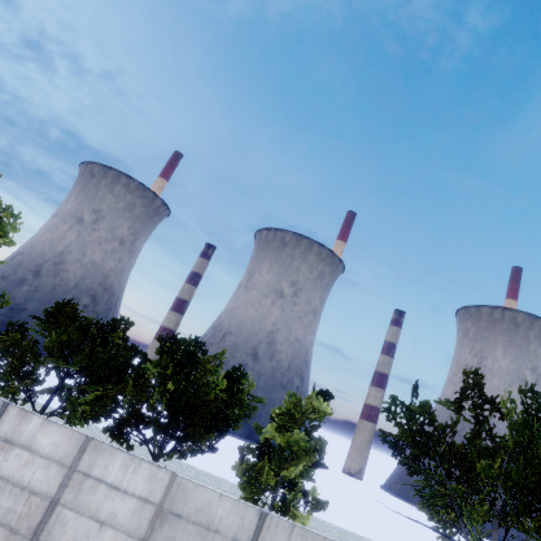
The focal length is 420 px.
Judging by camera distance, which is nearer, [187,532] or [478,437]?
[187,532]

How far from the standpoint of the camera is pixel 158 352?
19.6 metres

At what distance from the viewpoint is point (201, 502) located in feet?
42.2

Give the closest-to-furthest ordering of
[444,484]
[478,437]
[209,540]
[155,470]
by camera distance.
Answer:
[209,540]
[155,470]
[444,484]
[478,437]

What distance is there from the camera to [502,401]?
50.1 feet

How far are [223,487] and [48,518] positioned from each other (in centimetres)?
2295

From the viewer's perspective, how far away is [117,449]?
13735 millimetres

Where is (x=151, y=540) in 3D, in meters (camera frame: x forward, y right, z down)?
(12.74, -3.17, 7.55)

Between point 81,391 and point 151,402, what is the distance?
3.04 m

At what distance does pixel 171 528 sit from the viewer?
12760mm

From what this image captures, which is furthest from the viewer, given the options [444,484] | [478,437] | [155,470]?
[478,437]

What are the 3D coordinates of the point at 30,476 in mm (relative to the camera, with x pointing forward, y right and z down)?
(13739, -6847, 6023)

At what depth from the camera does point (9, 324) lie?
18206mm

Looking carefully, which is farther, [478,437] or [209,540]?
[478,437]

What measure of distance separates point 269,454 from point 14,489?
30.7ft

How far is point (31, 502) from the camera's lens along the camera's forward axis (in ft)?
44.3

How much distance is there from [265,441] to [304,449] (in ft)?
6.03

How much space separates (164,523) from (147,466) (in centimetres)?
162

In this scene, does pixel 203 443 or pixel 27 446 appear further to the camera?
pixel 203 443

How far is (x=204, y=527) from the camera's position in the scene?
1266 centimetres

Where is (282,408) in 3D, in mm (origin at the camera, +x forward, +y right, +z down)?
(18260, 707, 5861)

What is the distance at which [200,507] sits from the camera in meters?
12.8

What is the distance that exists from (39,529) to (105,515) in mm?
1769
